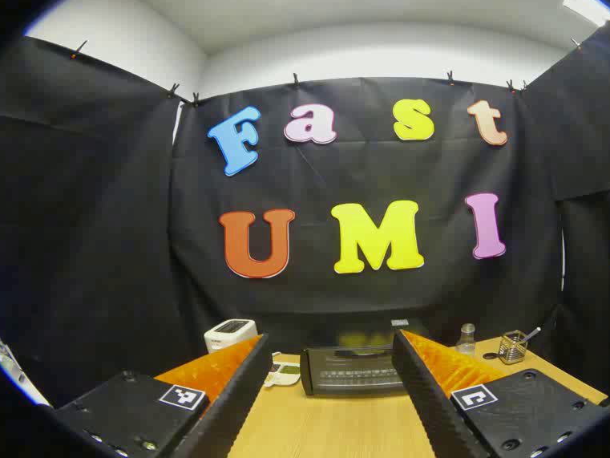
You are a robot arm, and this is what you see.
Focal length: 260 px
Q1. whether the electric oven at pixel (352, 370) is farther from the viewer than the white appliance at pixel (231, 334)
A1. no

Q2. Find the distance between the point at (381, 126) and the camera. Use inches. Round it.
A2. 38 in

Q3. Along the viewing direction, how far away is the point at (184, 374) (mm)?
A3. 90 mm

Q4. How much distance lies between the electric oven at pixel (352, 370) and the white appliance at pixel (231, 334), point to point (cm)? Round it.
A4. 36 cm

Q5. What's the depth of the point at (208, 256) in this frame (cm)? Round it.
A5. 98 cm

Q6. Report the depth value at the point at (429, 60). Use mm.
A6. 998 mm

